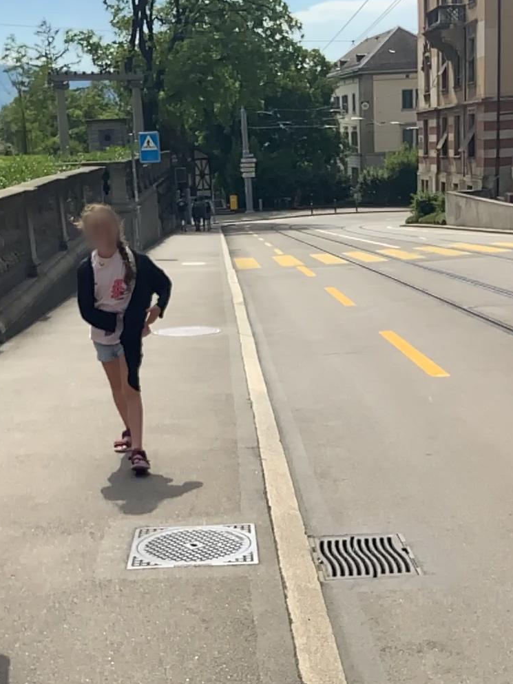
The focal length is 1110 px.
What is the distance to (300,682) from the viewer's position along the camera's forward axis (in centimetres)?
309

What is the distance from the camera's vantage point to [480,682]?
3.26 m

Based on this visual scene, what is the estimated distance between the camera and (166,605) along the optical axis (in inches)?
148

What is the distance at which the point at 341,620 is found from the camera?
3.85 m

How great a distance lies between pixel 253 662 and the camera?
3.28 m

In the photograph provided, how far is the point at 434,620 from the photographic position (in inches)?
148
